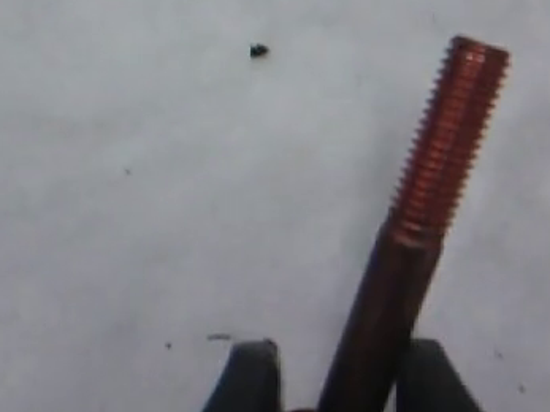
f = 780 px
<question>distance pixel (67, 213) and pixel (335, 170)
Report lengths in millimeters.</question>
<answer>53 millimeters</answer>
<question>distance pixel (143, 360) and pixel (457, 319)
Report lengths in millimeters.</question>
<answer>63 millimeters</answer>
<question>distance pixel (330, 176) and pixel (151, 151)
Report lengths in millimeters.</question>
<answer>35 millimeters</answer>
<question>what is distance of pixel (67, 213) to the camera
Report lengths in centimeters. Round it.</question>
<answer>16 centimeters</answer>
